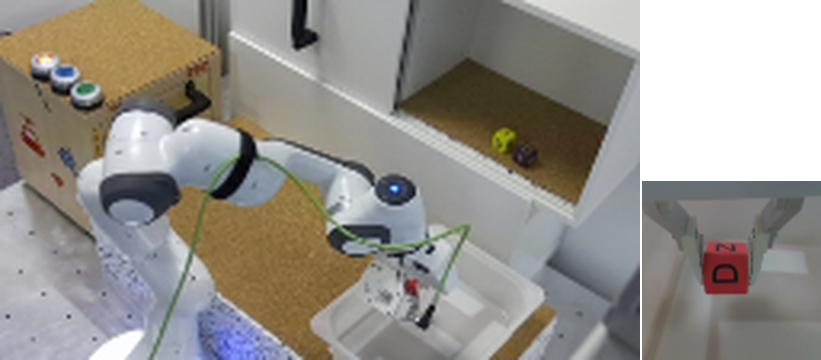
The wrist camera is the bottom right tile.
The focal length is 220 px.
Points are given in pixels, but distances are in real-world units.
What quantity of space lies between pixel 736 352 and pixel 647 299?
0.289 ft

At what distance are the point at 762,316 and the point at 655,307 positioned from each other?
0.101 metres

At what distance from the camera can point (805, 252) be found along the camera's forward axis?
0.308 meters

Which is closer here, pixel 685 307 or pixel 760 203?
pixel 685 307

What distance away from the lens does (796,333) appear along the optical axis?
0.211 meters

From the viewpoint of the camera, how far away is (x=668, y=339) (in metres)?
0.197

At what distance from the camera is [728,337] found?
20.3cm

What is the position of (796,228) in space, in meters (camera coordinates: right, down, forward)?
(0.089, -0.060, 0.321)

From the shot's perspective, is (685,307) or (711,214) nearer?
(685,307)

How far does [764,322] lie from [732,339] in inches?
1.44

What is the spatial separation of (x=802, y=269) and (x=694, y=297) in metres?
0.140

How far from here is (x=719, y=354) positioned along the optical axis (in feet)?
0.625

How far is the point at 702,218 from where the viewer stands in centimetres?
30.5

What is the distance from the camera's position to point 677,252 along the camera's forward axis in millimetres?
262

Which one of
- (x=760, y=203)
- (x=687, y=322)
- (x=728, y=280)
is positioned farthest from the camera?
(x=760, y=203)

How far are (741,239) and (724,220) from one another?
0.044 metres

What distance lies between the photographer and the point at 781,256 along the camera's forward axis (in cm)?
29.7

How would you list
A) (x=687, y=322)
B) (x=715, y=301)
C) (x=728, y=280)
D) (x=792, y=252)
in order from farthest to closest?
(x=792, y=252), (x=715, y=301), (x=687, y=322), (x=728, y=280)

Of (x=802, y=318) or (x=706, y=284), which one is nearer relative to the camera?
(x=706, y=284)

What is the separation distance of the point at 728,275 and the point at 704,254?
0.083ft

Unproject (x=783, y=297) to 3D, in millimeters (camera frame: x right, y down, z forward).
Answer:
(54, 29, 244)

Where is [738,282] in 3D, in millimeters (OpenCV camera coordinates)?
(4, 9, 181)

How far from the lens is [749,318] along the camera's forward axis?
22.0 cm
